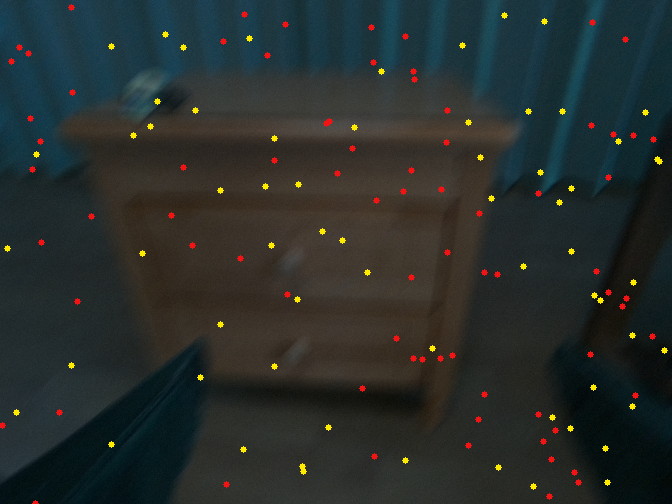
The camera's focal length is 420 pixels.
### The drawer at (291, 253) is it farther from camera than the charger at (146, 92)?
yes

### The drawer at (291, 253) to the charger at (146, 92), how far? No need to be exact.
230 mm

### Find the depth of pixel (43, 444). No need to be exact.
670 mm

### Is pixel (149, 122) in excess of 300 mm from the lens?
yes

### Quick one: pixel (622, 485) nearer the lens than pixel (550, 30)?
yes

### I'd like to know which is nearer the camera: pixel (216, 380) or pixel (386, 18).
pixel (216, 380)

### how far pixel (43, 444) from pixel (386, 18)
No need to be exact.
1364 mm

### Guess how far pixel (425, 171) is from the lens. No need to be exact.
443 mm

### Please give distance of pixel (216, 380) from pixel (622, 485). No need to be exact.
774 mm

